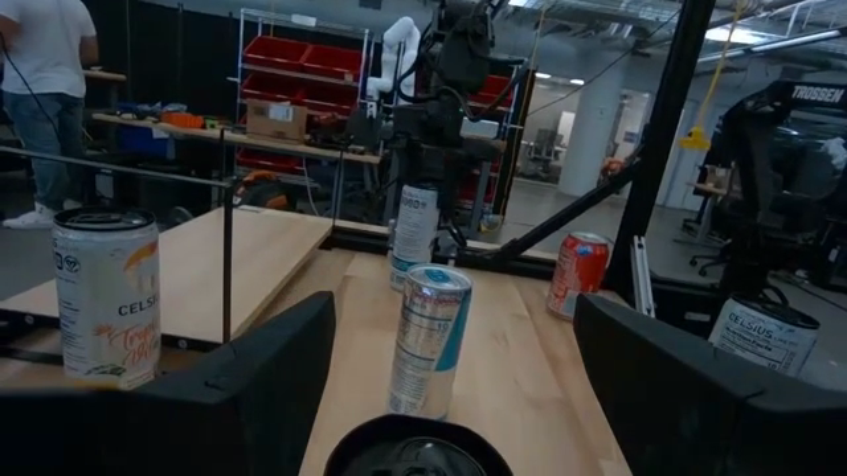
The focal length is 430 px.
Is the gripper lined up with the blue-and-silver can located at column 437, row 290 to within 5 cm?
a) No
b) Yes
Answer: a
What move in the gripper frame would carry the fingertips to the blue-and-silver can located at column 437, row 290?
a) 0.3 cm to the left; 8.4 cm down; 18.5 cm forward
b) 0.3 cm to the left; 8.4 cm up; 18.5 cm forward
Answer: a
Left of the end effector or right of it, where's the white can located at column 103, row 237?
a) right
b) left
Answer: b
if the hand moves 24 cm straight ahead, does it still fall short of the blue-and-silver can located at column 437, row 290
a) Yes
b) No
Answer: b
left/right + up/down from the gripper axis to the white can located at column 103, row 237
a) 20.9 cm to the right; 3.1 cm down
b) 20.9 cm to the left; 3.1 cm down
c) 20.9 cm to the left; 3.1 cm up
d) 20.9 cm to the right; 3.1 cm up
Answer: b
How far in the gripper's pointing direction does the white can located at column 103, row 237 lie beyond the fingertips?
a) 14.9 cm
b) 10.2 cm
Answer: a
